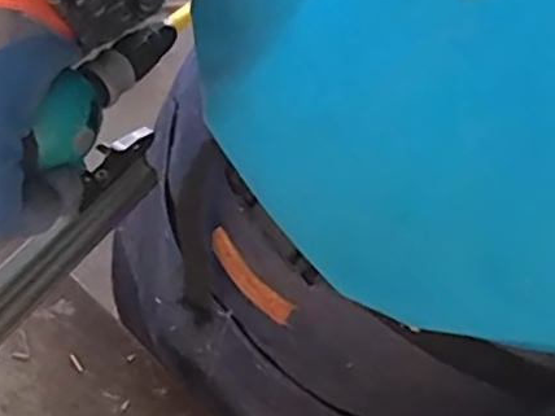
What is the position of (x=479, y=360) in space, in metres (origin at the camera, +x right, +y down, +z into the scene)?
(0.093, 0.071, 0.368)

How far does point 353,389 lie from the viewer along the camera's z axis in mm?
422

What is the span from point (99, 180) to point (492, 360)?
21.9cm

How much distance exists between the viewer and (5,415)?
49.1 cm

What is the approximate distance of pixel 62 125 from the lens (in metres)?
0.332

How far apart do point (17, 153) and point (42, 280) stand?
11.3 centimetres

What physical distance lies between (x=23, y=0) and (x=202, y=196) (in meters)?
0.149

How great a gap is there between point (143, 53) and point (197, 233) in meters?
0.105

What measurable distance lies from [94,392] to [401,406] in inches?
8.69

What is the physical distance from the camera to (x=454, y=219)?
0.293 metres

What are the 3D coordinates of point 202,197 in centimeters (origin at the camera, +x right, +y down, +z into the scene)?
(-4.1, -0.6, 40.3)

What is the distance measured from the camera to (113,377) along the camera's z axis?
1.738 feet

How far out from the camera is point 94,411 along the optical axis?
0.511 m

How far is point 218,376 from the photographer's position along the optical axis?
1.755 feet

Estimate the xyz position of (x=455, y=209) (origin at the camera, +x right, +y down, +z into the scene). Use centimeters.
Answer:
(6.6, 0.0, 29.0)

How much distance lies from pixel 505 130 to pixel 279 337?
0.674ft

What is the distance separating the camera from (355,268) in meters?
0.325

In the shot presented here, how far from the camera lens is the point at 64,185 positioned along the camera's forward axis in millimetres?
333
